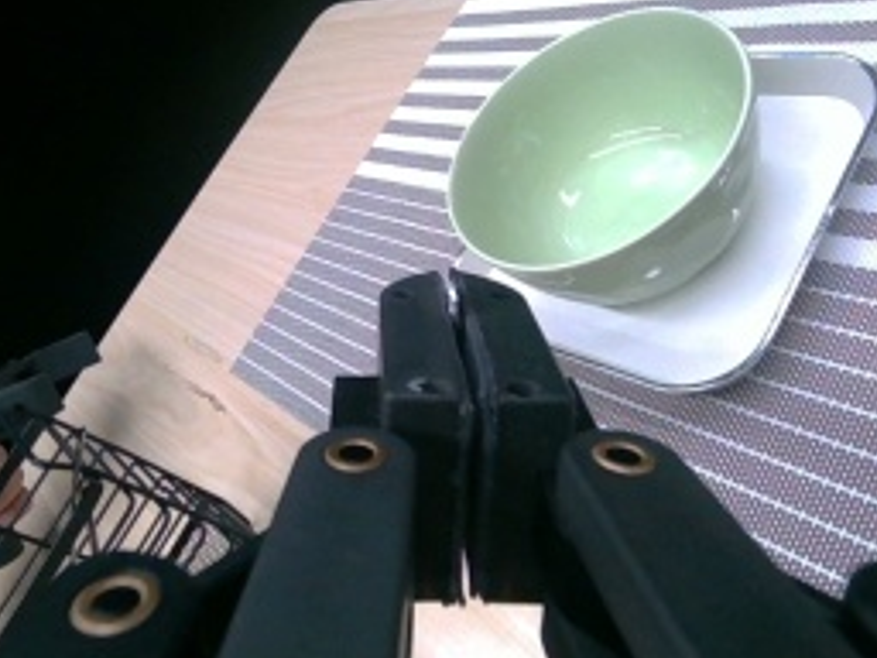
I'm trying to tell which is farther from the camera, the bowl or the plate.
Answer:
the bowl
Check whether the width of the bowl is under 30 centimetres. (Y/N)
Answer:
Y
Find the distance between the bowl at <604, 166> and the plate at <680, 340>.
Answer:
I'd say 9.0 centimetres.
